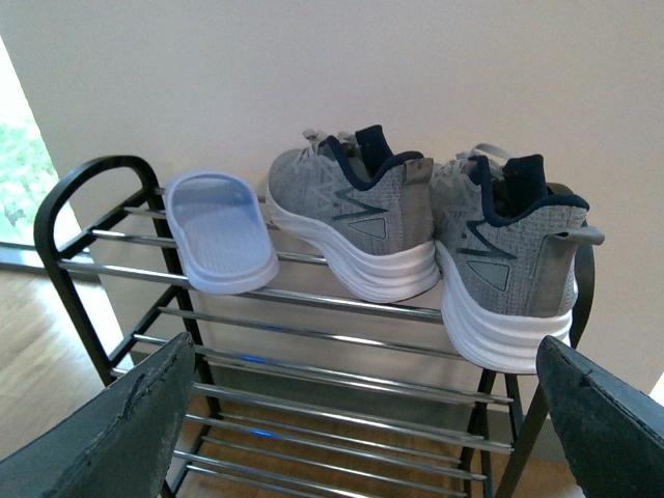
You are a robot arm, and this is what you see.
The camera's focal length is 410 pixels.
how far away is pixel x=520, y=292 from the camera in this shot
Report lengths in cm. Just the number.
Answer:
26.0
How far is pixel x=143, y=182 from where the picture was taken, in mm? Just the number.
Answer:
553
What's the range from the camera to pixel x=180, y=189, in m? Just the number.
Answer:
0.445
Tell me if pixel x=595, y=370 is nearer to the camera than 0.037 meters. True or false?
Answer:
false
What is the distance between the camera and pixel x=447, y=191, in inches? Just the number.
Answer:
12.2
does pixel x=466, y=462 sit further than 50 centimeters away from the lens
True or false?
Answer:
true
